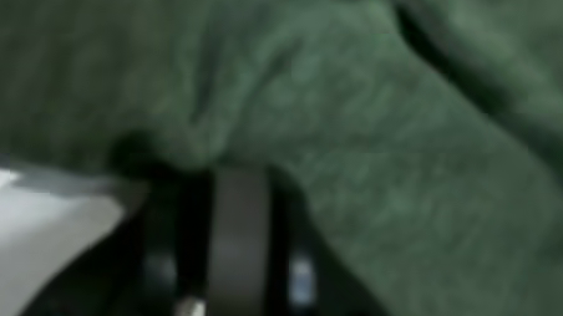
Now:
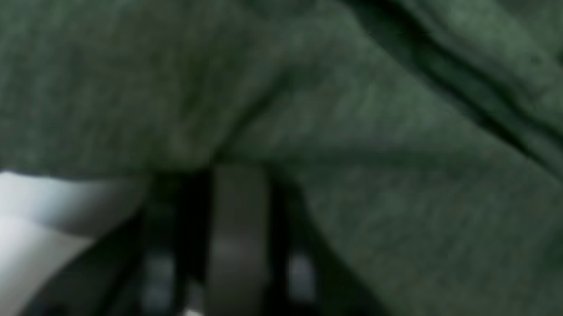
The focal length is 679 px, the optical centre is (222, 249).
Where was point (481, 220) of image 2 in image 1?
moved
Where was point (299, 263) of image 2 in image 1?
on the gripper
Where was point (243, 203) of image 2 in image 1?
on the gripper
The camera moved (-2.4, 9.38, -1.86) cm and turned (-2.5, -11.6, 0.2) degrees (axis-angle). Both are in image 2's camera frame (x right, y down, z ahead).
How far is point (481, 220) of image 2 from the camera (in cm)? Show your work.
Match in image 1: it moved, so can't triangulate
Depth ~ 14.9 cm
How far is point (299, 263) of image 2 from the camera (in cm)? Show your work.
Match in image 1: it moves with the camera, so can't triangulate
Depth ~ 9.5 cm
